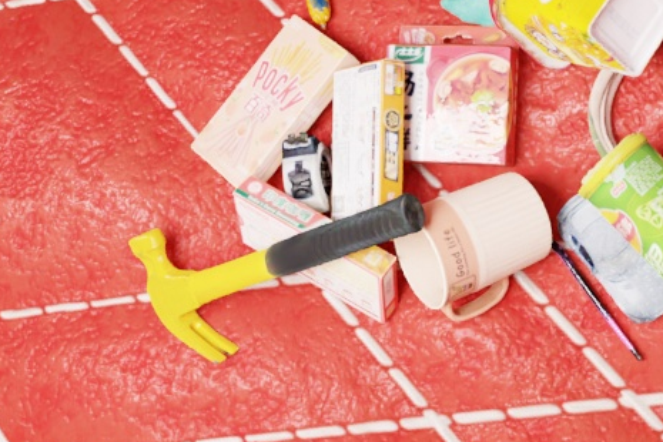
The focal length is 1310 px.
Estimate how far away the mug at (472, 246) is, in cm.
107.9
